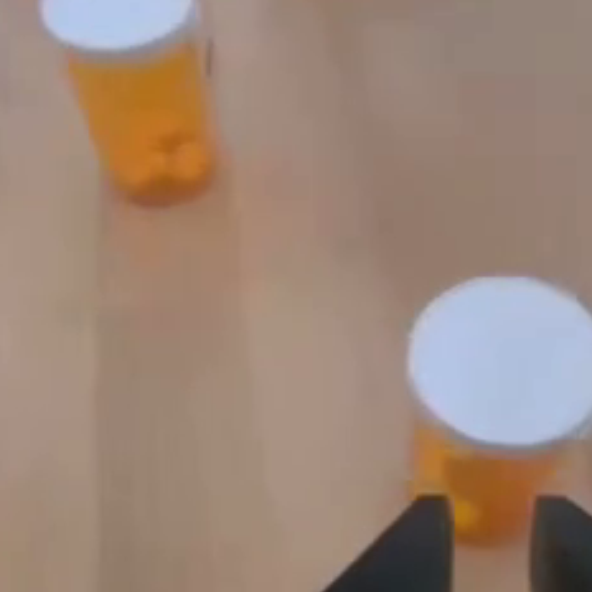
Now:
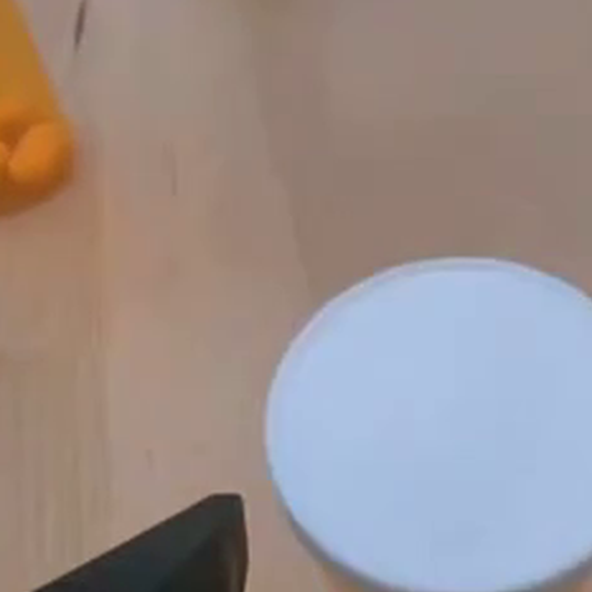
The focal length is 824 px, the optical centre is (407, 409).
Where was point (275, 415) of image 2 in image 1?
[409, 354]
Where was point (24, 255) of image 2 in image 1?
[181, 237]
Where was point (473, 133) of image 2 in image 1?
[500, 173]
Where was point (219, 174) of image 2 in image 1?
[318, 188]
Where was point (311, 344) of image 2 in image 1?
[426, 318]
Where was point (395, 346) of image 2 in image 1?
[471, 323]
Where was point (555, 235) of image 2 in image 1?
[553, 253]
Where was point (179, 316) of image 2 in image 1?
[294, 289]
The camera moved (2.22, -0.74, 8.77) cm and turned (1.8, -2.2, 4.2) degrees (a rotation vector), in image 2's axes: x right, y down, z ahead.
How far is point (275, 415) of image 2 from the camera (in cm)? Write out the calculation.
Match in image 1: (409, 354)
Lens distortion: small
With the camera's turn undone = (409, 354) rotated by (-1.8, 2.2, -4.2) degrees = (438, 379)
Parallax in x = 438 - 275 = 163 px
Pixels from centre = 438 - 407 = 31 px
Depth = (focal length × move right - pixels from centre × move ahead) / parallax = (824 × 2.22 - 31 × 8.77) / 163 = (1829.28 - 271.87) / 163 = 1557.41 / 163 = 9.6 cm
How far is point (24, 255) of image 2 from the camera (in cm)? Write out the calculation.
Match in image 1: (181, 237)
Lens distortion: small
With the camera's turn undone = (181, 237) rotated by (-1.8, 2.2, -4.2) degrees = (205, 281)
Parallax in x = 205 - 24 = 181 px
Pixels from centre = 205 - 407 = -202 px
Depth = (focal length × move right - pixels from centre × move ahead) / parallax = (824 × 2.22 - (-202) × 8.77) / 181 = (1829.28 - (-1771.54)) / 181 = 3600.82 / 181 = 19.9 cm
